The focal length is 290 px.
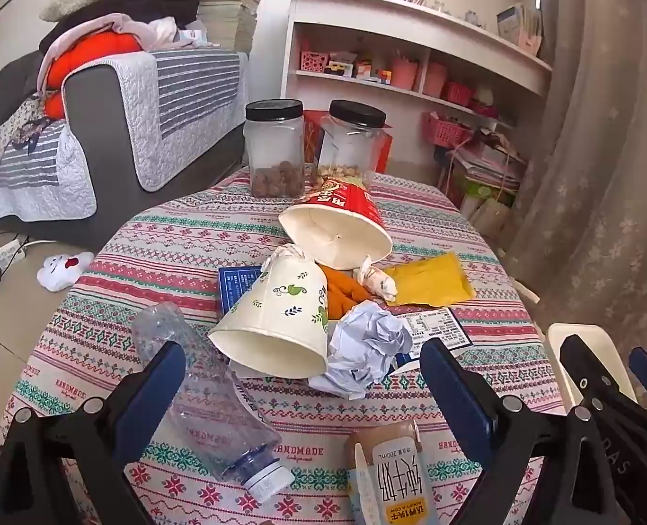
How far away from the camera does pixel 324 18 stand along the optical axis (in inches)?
24.70

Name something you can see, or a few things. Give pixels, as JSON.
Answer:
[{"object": "shelf", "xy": [413, 17]}]

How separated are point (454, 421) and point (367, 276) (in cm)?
25.0

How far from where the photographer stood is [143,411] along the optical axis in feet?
0.220

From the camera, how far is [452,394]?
0.274ft

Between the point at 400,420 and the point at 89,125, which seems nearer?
the point at 400,420

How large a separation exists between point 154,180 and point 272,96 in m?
0.806

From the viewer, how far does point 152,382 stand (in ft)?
0.248

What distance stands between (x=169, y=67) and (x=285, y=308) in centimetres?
62.1

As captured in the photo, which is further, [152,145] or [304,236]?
[152,145]

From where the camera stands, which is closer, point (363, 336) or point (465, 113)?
point (363, 336)

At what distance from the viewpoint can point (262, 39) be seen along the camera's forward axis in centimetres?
94.3

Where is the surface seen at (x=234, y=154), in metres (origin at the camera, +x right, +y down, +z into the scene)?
(-0.360, -0.445, 1.101)

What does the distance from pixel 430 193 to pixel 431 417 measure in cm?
50.1

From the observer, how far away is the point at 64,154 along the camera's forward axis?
0.417m

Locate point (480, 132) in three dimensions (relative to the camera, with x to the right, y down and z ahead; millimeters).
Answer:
(605, -491, 911)

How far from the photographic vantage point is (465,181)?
977mm

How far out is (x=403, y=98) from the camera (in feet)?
3.720
